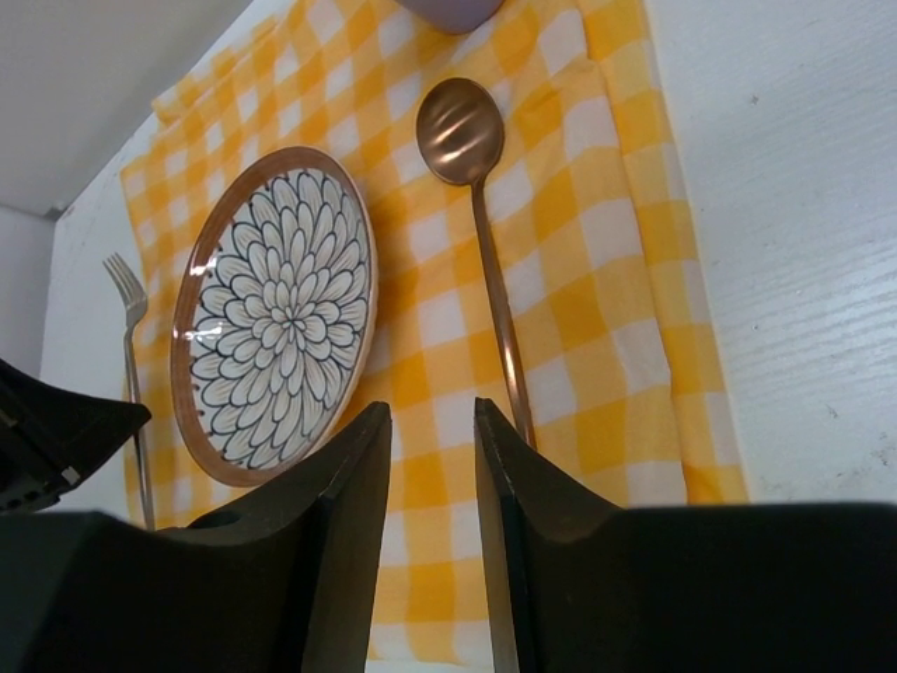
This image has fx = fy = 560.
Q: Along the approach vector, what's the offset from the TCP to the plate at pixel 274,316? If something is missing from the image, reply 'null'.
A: About 16.8 centimeters.
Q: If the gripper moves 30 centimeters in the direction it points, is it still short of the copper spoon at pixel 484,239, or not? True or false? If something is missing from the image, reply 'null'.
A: False.
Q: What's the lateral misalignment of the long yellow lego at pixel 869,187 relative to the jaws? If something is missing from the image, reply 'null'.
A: null
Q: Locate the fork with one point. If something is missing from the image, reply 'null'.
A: 135,380
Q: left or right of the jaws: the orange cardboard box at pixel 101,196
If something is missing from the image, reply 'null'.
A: null
